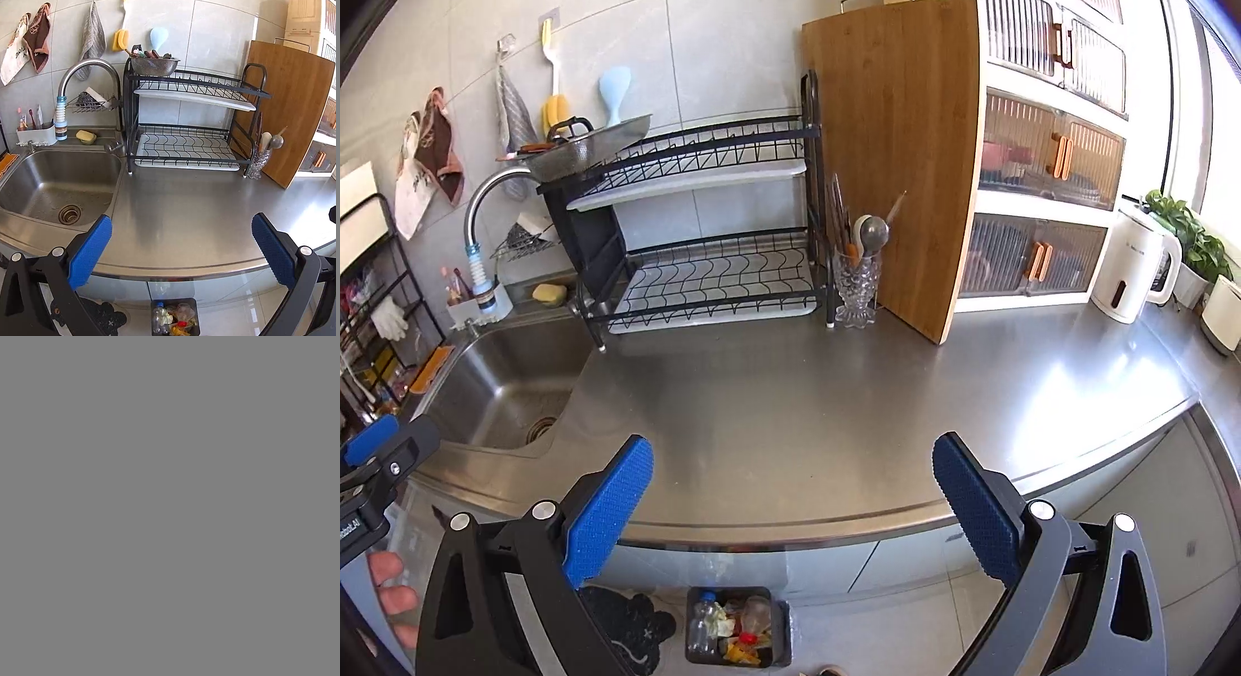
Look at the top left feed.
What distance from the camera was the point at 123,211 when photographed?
43.3cm

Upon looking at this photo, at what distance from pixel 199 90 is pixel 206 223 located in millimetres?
413

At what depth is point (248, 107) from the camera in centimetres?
44.6

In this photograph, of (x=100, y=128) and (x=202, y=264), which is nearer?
(x=202, y=264)

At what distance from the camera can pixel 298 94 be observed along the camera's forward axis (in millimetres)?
399

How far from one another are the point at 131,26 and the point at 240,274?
2.791 ft

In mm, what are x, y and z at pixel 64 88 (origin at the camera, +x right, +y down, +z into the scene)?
(-303, -223, 391)

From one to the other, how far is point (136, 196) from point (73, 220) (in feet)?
1.275

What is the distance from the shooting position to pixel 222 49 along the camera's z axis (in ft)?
1.741

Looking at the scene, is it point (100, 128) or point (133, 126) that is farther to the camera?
point (100, 128)

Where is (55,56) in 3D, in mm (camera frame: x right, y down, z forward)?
(-501, -475, 506)

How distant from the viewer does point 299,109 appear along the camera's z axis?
1.361ft

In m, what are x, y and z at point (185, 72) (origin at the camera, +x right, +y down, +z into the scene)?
(0.059, -0.365, 0.579)

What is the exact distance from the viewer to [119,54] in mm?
540

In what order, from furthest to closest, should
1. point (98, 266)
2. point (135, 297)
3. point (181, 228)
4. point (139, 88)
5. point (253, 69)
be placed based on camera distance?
point (135, 297) > point (253, 69) > point (139, 88) > point (181, 228) > point (98, 266)

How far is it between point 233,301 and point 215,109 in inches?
45.52

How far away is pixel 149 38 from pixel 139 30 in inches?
1.99

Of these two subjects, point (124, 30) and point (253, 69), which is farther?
point (253, 69)

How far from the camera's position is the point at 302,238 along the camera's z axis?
0.359 meters

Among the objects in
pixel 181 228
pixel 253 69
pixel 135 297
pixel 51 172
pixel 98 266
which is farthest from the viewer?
pixel 51 172

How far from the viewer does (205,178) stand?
568 millimetres

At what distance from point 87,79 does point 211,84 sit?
20.17 inches

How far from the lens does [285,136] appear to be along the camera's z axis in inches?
19.37
